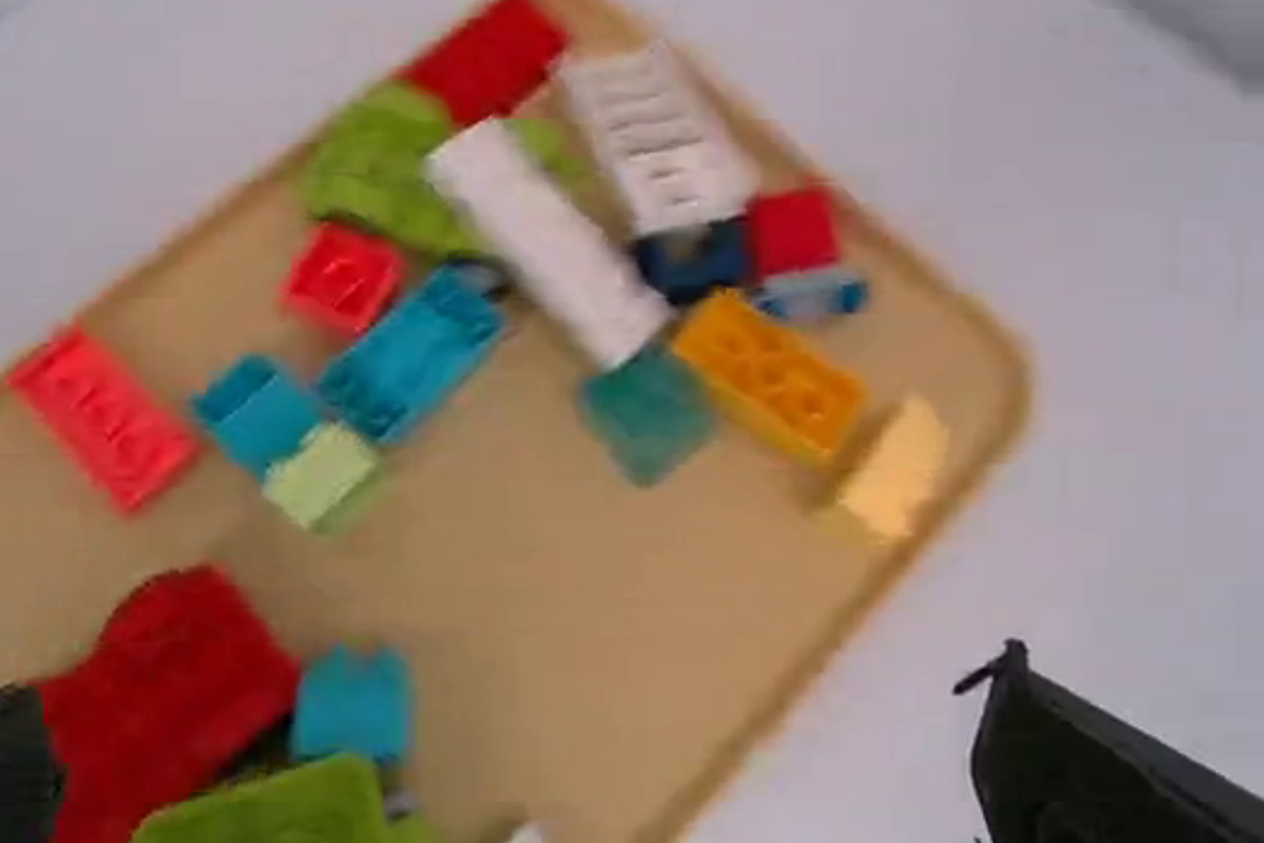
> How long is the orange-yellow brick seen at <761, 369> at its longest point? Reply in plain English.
Around 7 cm long.
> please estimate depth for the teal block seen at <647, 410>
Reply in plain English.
Roughly 33 cm.
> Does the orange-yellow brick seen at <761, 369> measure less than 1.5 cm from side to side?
No.
